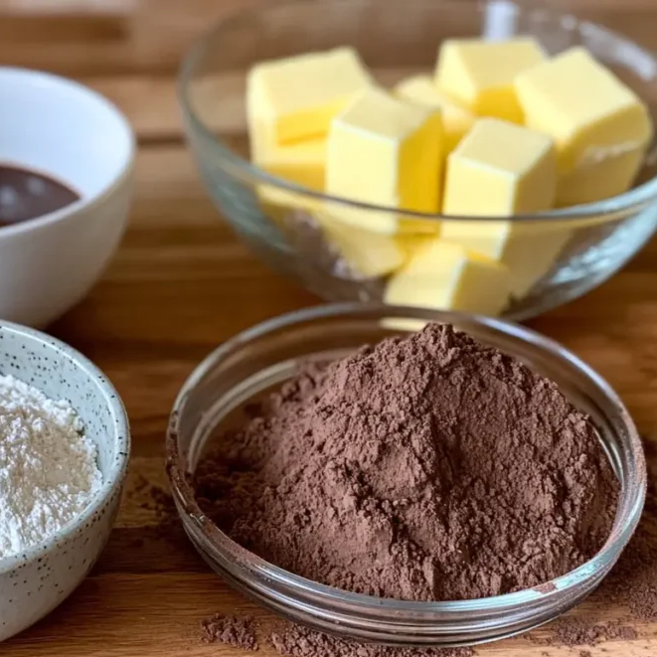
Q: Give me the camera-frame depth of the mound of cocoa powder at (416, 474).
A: 0.465 m
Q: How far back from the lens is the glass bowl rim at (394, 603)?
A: 0.448 m
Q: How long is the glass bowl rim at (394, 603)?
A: 0.133 m
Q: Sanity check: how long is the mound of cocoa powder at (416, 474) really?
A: 0.118 m
